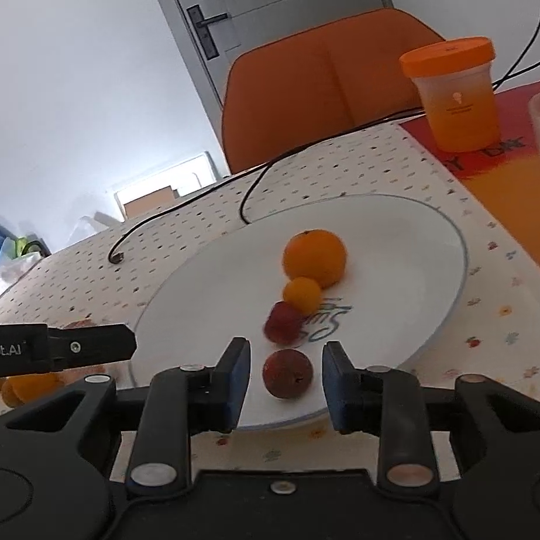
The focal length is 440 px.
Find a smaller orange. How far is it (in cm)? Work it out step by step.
Location: (305, 295)
Edge pixels: (288, 283), (320, 305)
Size in the image = sqrt((320 - 288)^2 + (305 - 283)^2) = 39 px
Actual size ≈ 2.3 cm
Distance from the camera = focal length * actual size / size in the image = 440 * 2.3 / 39 = 25.9 cm
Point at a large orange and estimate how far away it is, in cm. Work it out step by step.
Location: (315, 253)
Edge pixels: (285, 248), (345, 265)
Size in the image = sqrt((345 - 285)^2 + (265 - 248)^2) = 62 px
Actual size ≈ 4.1 cm
Distance from the camera = focal length * actual size / size in the image = 440 * 4.1 / 62 = 29.1 cm
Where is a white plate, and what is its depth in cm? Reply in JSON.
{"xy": [399, 290], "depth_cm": 25.1}
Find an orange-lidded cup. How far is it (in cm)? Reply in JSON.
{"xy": [451, 73], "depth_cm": 37.1}
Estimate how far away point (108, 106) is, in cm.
168.0
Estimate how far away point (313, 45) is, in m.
0.782
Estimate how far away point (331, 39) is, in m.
0.777
